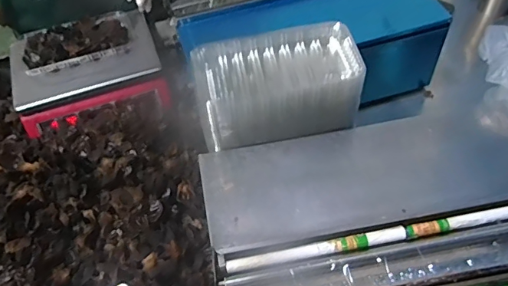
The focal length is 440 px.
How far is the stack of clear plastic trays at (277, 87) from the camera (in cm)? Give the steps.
Endpoints: (195, 100), (365, 70)
Real span ≈ 26.5 cm
Span in pixels = √((365 - 195)² + (100 - 70)²) = 173 px
Distance = focal length · real span / span in pixels = 440 · 26.5 / 173 = 67.4 cm
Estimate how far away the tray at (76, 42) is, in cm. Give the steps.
Endpoints: (22, 57), (128, 29)
Real span ≈ 22.5 cm
Span in pixels = √((128 - 22)² + (57 - 29)²) = 110 px
Distance = focal length · real span / span in pixels = 440 · 22.5 / 110 = 90.0 cm
